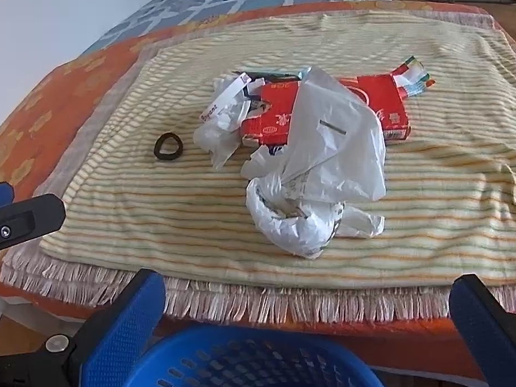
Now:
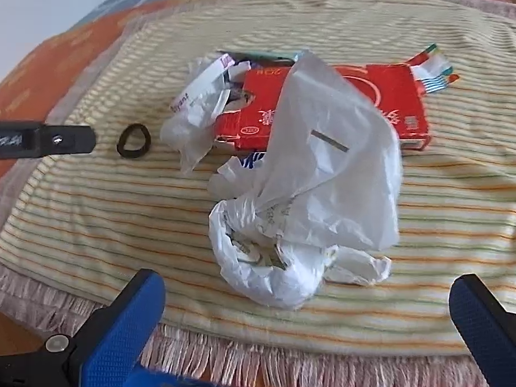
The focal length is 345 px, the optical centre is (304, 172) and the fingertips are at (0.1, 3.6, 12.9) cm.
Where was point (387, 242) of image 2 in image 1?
[378, 194]
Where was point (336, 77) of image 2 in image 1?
[335, 83]
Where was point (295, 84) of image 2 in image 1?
[306, 90]
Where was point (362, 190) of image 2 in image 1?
[358, 160]
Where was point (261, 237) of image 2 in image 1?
[286, 203]
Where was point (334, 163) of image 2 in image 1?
[336, 143]
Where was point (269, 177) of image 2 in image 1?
[290, 157]
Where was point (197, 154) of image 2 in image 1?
[227, 151]
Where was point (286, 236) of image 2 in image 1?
[306, 196]
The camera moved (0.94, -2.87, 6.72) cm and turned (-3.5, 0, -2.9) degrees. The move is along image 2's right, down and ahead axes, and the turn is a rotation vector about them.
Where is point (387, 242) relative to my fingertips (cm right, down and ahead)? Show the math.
Match in image 1: (378, 194)
Lens distortion: small
Without the rotation = (378, 194) rotated by (3.5, 0, 2.9) degrees = (377, 177)
Shift in y = 177 - 242 = -65 px
Pixels from centre = 177 - 172 = 5 px
Depth = (focal length × move down - pixels from centre × move ahead) / shift = (345 × (-2.87) - 5 × 6.72) / (-65) = (-990.15 - 33.6) / (-65) = -1023.75 / (-65) = 15.8 cm
Right of the camera ≈ 3.9 cm
Down from the camera ≈ 3.3 cm
Offset = (right, down, depth) - fingertips = (3.9, 3.3, 15.8) - (0.1, 3.6, 12.9) = (3.8, -0.3, 2.9) cm
Would the fingertips close on that exact spot? no
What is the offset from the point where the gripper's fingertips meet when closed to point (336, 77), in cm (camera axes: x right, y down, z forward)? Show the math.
Match in image 1: (335, 83)
Lens distortion: small
Without the rotation = (335, 83) rotated by (3.5, 0, 2.9) degrees = (341, 62)
Shift in y = 62 - 77 = -15 px
Pixels from centre = 62 - 172 = -110 px
Depth = (focal length × move down - pixels from centre × move ahead) / shift = (345 × (-2.87) - (-110) × 6.72) / (-15) = (-990.15 - (-739.2)) / (-15) = -250.95 / (-15) = 16.7 cm
Right of the camera = (x - centre x) × depth / focal length = (336 - 304) × 16.7 / 345 = 1.5 cm
Down from the camera = (y - centre y) × depth / focal length = (77 - 172) × 16.7 / 345 = -4.6 cm
Offset = (right, down, depth) - fingertips = (1.5, -4.6, 16.7) - (0.1, 3.6, 12.9) = (1.4, -8.2, 3.8) cm
Would the fingertips close on that exact spot? no
